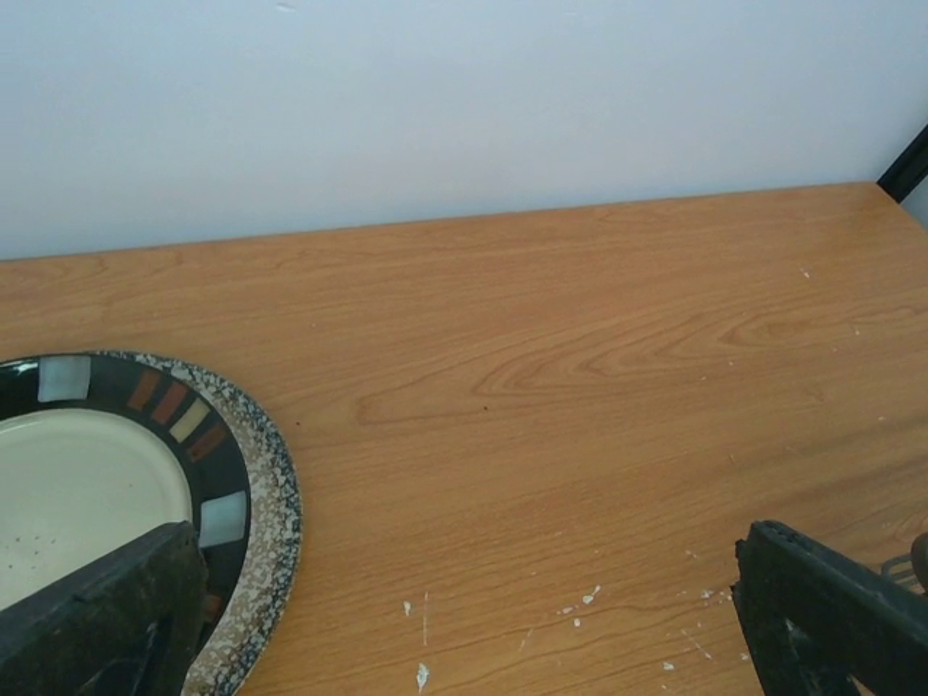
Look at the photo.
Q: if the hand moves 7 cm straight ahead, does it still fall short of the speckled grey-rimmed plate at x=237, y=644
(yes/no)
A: Yes
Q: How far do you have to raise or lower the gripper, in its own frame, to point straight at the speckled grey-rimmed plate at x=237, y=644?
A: Move the gripper 20.6 cm down.
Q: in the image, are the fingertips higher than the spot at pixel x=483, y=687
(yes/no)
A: Yes.
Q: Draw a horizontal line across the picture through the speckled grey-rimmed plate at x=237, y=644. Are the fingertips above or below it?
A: The fingertips appear above the speckled grey-rimmed plate at x=237, y=644 in the picture.
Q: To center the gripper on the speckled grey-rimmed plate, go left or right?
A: Left, judging by the image.
